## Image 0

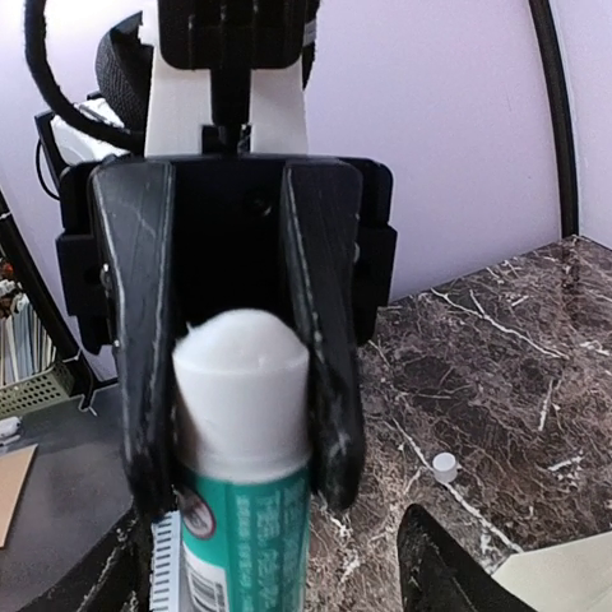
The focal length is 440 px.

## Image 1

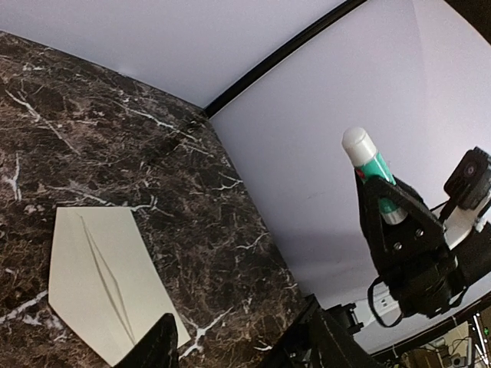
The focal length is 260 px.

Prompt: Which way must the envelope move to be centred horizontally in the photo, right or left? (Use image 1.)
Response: right

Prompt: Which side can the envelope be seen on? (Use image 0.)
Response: right

